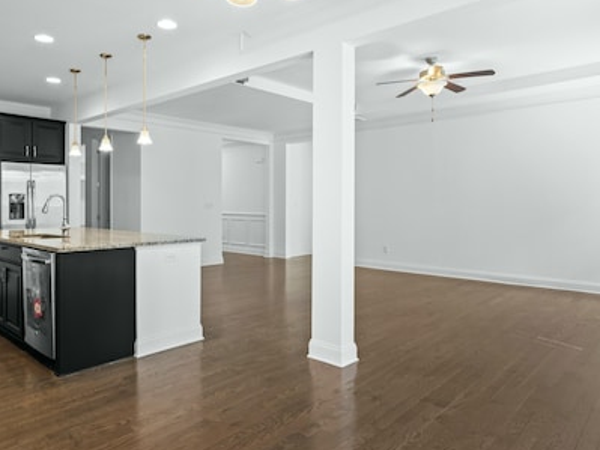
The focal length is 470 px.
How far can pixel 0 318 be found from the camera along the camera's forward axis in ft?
12.6

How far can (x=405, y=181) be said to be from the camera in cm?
818

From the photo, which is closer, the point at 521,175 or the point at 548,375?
the point at 548,375

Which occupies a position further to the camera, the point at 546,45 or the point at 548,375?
the point at 546,45

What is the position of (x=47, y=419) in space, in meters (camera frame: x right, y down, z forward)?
(-1.38, 1.06, 2.47)

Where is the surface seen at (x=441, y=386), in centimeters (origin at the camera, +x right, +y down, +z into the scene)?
(89, 103, 325)

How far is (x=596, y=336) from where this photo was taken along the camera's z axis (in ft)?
15.1

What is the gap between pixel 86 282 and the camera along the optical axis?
10.5 ft

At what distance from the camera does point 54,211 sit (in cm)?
616

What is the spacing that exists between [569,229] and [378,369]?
14.8 feet

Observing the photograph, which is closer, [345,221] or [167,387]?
[167,387]

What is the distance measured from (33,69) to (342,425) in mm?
4872

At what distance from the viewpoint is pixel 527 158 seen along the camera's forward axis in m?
6.98

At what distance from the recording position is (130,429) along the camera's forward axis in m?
2.41

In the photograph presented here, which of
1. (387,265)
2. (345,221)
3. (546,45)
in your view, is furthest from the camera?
(387,265)

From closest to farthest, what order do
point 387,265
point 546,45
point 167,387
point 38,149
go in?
point 167,387 < point 546,45 < point 38,149 < point 387,265

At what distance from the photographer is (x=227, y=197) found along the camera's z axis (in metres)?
10.8

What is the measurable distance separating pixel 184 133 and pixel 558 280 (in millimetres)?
6153

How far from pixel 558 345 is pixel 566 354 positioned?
9.5 inches

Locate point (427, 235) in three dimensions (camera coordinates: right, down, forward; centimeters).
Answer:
(200, 15, 795)

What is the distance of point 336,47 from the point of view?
3.52m

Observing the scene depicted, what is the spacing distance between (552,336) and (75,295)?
4.02 meters

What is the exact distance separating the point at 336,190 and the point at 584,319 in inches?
128
